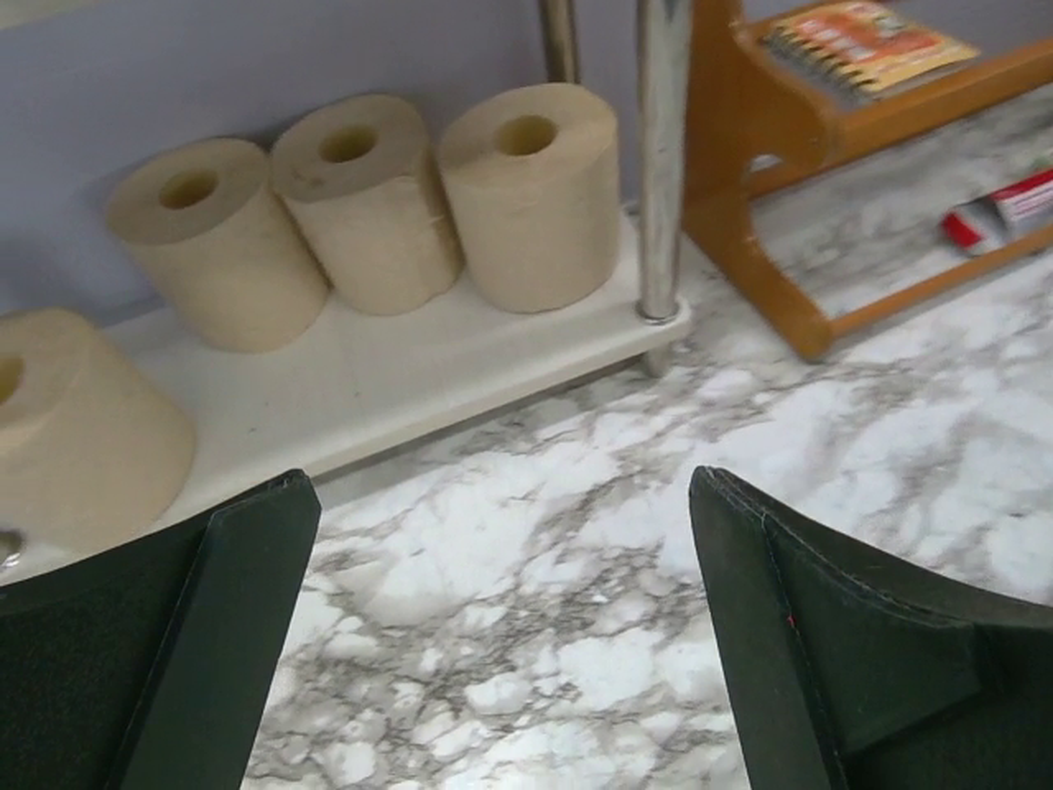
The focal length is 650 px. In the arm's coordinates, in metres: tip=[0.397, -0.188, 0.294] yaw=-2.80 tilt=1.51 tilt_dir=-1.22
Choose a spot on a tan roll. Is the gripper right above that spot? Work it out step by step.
Tan roll: pixel (199, 218)
Going straight down, the gripper lands at: (589, 715)
Gap right in the image ~ -0.213 m
Gap up in the image ~ 0.259 m
Image right, in the arm's axes = (cos(yaw), sin(yaw)) = (cos(-2.80), sin(-2.80)) = (-0.942, -0.335)
Image up, in the arm's axes = (-sin(yaw), cos(yaw)) = (0.335, -0.942)
Move = gap right * image right + gap up * image up = -0.213 * (-0.942, -0.335) + 0.259 * (0.335, -0.942) = (0.287, -0.173) m
Target = tip + move = (0.397, -0.188) + (0.287, -0.173) = (0.684, -0.361) m
Distance to move = sqrt(0.287**2 + (-0.173)**2) = 0.335 m
Lined up (within 0.02 m)? 0.335 >= 0.02, so no
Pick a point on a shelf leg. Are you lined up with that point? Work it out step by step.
Shelf leg: pixel (561, 32)
Going straight down, the gripper lands at: (589, 715)
Gap right in the image ~ 0.022 m (measured in the arm's xy plane; from this camera angle, the point appears left of the landing spot)
Gap up in the image ~ 0.378 m
Image right, in the arm's axes = (cos(yaw), sin(yaw)) = (cos(-2.80), sin(-2.80)) = (-0.942, -0.335)
Image up, in the arm's axes = (-sin(yaw), cos(yaw)) = (0.335, -0.942)
Move = gap right * image right + gap up * image up = 0.022 * (-0.942, -0.335) + 0.378 * (0.335, -0.942) = (0.106, -0.363) m
Target = tip + move = (0.397, -0.188) + (0.106, -0.363) = (0.503, -0.551) m
Distance to move = sqrt(0.106**2 + (-0.363)**2) = 0.378 m
Lined up (within 0.02 m)? 0.378 >= 0.02, so no
